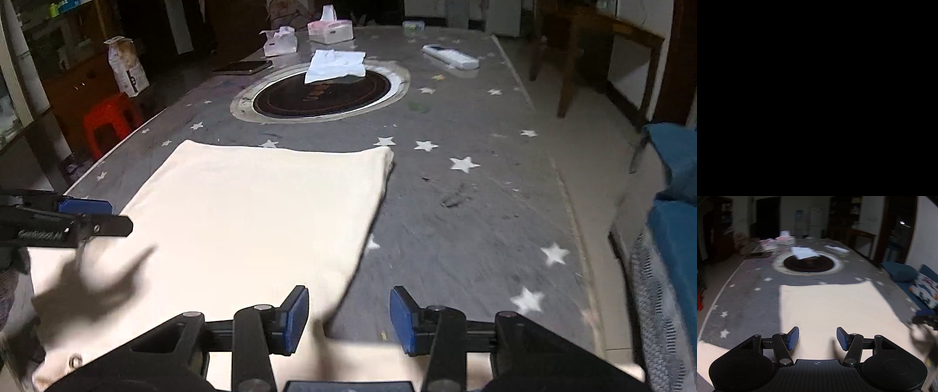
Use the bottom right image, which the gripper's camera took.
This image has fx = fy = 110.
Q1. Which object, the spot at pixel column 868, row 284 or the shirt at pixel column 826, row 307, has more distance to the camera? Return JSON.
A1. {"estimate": "spot at pixel column 868, row 284"}

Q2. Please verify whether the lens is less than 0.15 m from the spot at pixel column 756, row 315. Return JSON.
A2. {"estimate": false}

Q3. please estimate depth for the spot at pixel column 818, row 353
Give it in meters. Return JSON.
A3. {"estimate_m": 0.162}

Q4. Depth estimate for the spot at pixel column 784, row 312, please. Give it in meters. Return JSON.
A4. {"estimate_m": 0.216}

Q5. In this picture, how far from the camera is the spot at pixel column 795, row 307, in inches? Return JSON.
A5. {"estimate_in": 9.0}

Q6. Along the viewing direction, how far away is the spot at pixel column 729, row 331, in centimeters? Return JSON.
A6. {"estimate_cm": 17.2}

